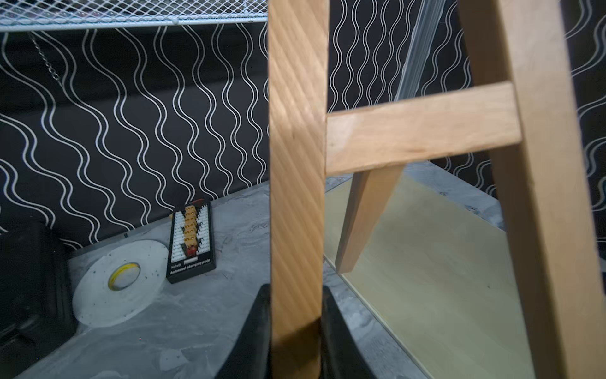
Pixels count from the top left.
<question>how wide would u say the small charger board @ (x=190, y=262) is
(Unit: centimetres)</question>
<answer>Maybe 6.9 centimetres.</answer>
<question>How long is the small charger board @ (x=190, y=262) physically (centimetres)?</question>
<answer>I'd say 12.1 centimetres.</answer>
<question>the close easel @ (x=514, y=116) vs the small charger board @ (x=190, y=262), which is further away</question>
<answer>That's the small charger board.</answer>
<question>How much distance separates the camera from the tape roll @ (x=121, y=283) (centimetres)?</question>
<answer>About 30.9 centimetres.</answer>
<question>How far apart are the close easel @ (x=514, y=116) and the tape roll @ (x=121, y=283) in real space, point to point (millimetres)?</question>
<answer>Looks like 440 millimetres.</answer>
